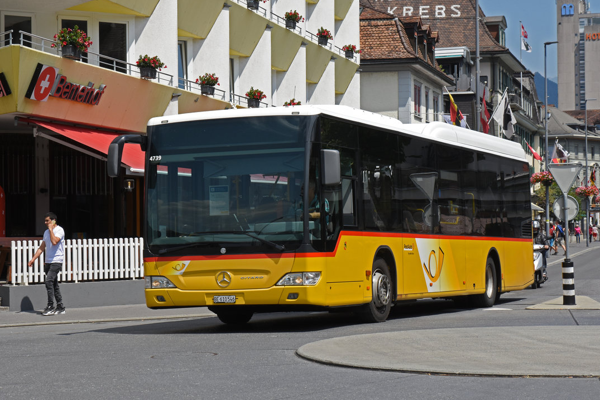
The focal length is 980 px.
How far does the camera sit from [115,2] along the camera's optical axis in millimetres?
23922

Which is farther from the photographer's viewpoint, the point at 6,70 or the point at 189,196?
the point at 6,70

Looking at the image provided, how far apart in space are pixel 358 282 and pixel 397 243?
1.51 m

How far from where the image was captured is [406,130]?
1567cm

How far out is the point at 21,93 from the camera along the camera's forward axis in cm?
2109

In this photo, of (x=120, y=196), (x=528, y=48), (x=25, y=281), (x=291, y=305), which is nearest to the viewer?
(x=291, y=305)

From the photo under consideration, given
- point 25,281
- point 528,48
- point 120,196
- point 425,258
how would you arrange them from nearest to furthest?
point 425,258 → point 25,281 → point 120,196 → point 528,48

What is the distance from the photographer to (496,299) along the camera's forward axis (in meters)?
19.6

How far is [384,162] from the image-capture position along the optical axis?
48.4 ft

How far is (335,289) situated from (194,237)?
2.00m

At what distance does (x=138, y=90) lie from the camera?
24.9 m

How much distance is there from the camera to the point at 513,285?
66.7 feet

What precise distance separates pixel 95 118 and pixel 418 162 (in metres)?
10.4

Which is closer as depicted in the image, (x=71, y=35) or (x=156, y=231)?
(x=156, y=231)

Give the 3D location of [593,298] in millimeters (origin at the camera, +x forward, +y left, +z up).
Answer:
(20792, -6190, -2075)

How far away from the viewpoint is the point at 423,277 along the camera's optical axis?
52.0ft

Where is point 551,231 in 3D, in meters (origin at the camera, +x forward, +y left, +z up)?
(57.87, -14.78, -1.84)

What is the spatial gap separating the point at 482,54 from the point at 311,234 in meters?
62.9

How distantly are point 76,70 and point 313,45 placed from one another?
15.7 metres

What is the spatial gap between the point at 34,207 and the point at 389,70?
1028 inches

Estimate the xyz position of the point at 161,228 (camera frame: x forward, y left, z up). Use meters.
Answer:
(13.12, 1.86, -0.38)

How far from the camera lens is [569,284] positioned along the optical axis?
17.6 meters

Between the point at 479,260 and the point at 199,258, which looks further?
the point at 479,260
